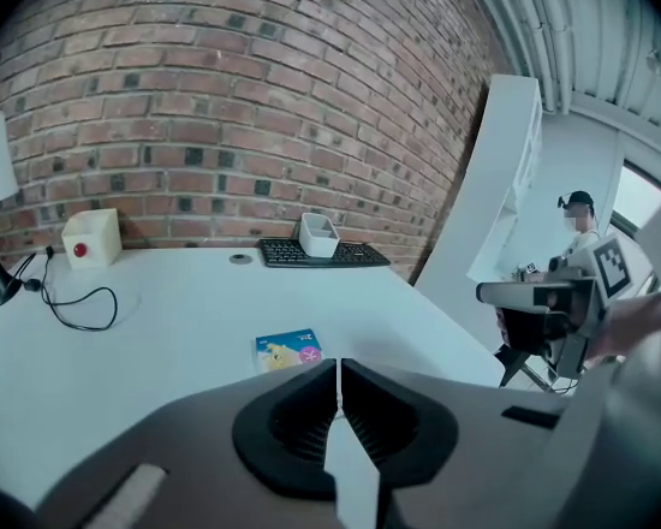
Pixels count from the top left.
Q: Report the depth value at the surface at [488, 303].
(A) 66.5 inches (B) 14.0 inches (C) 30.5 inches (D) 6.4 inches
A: D
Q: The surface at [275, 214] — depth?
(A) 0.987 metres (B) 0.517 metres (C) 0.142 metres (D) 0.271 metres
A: B
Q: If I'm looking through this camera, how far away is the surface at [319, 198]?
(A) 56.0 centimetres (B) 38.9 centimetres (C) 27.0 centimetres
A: A
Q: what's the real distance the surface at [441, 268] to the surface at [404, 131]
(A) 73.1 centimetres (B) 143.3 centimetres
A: A
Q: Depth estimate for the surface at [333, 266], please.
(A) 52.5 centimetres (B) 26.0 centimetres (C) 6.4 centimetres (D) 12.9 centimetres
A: A
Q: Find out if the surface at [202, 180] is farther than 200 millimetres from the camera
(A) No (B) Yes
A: B
